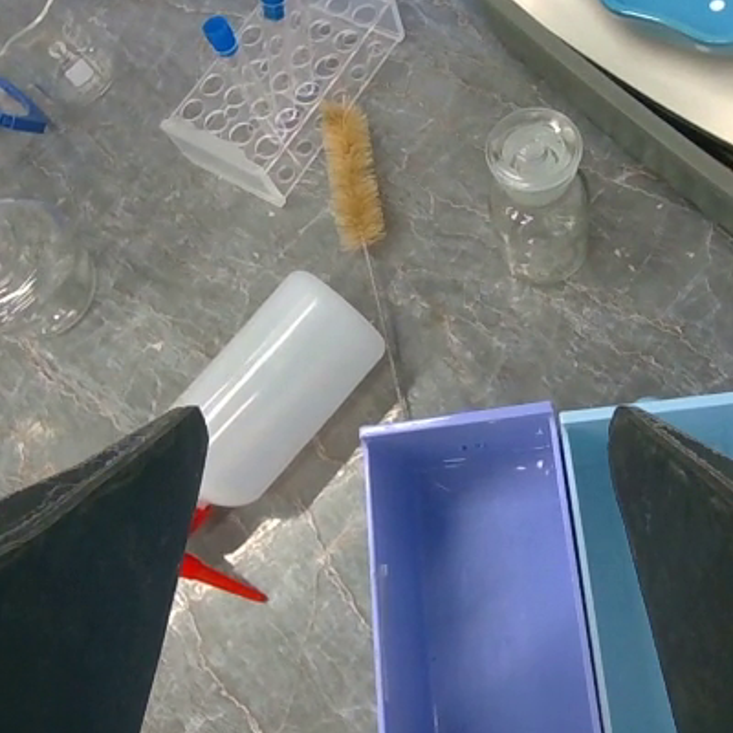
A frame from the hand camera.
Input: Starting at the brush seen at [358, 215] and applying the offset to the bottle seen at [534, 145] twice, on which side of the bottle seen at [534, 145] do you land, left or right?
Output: right
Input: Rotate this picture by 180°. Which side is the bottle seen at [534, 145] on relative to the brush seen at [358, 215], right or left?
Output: left
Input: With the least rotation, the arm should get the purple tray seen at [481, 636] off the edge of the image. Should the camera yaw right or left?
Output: left
